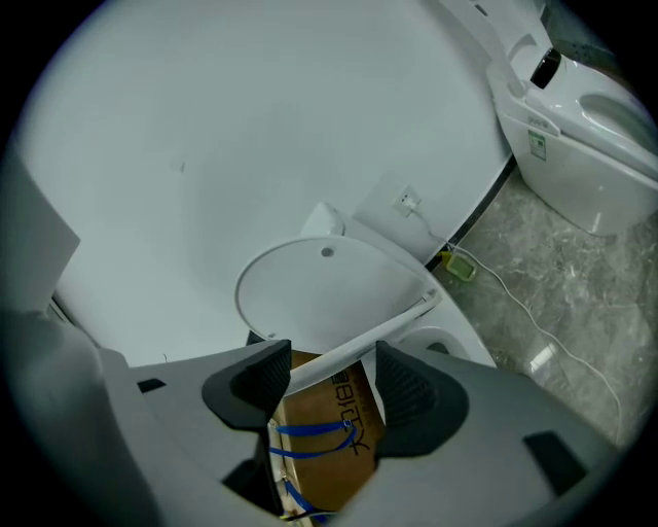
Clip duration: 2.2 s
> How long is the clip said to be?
2.2 s
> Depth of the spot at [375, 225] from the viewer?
505 millimetres
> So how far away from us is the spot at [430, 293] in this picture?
351 millimetres
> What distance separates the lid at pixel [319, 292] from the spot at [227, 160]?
372 millimetres
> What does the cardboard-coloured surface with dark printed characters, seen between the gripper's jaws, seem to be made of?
It seems to be made of brown cardboard.
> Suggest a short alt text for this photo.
Gripper reaching toward a white toilet seat
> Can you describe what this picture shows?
A gripper with black-tipped jaws is over a white toilet seat and a brown box with blue straps, with another white toilet standing on a grey marbled floor by a white wall.
